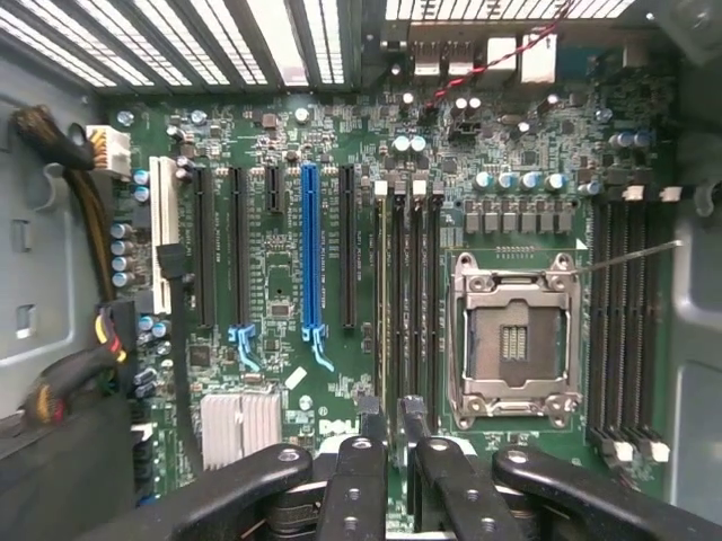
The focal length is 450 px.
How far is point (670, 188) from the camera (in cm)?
23.2
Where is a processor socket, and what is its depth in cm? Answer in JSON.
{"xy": [514, 337], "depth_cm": 25.4}
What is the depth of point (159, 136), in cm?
25.0
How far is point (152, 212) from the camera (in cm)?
23.8
